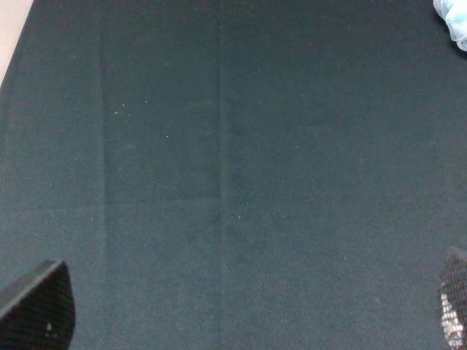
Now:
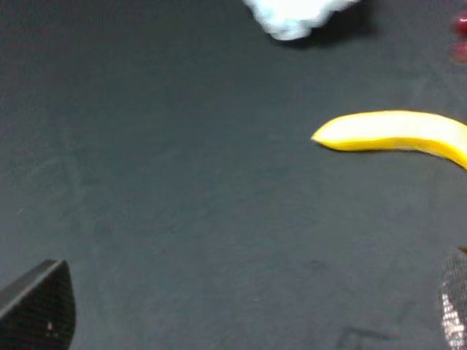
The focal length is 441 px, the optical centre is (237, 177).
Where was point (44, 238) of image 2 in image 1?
[183, 167]
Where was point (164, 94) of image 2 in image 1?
[331, 72]
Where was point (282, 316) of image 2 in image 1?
[397, 326]
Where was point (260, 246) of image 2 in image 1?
[391, 248]
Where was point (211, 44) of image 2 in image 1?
[392, 38]
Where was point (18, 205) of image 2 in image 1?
[168, 131]
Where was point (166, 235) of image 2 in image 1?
[295, 202]
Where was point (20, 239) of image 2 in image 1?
[161, 160]
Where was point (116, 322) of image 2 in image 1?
[225, 266]
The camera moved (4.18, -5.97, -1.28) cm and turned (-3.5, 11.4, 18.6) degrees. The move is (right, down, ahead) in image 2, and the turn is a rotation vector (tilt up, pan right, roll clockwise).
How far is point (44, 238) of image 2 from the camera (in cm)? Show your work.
Match in image 1: (183, 167)
Lens distortion: small
Corrected for the turn = (183, 167) rotated by (3.5, -11.4, -18.6) degrees = (87, 173)
Disparity in y = 173 − 238 = -65 px
Pixels from centre = 173 − 177 = -4 px
Depth = (focal length × move down − pixels from centre × move ahead) ÷ disparity = (441 × (-5.97) − (-4) × (-1.28)) ÷ (-65) = (-2632.77 − 5.12) ÷ (-65) = -2637.89 ÷ (-65) = 40.6 cm
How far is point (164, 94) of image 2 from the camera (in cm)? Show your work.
Match in image 1: (331, 72)
Lens distortion: small
Corrected for the turn = (331, 72) rotated by (3.5, -11.4, -18.6) degrees = (202, 35)
Disparity in y = 35 − 94 = -59 px
Pixels from centre = 35 − 177 = -142 px
Depth = (focal length × move down − pixels from centre × move ahead) ÷ disparity = (441 × (-5.97) − (-142) × (-1.28)) ÷ (-59) = (-2632.77 − 181.76) ÷ (-59) = -2814.53 ÷ (-59) = 47.7 cm
